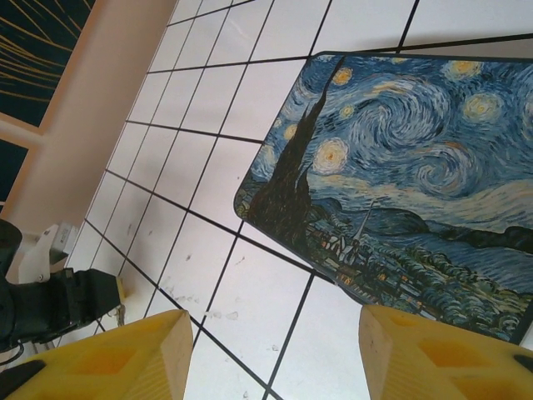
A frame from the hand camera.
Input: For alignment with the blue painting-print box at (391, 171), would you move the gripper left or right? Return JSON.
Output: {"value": "right"}
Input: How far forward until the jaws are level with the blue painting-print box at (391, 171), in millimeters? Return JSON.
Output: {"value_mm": 87}
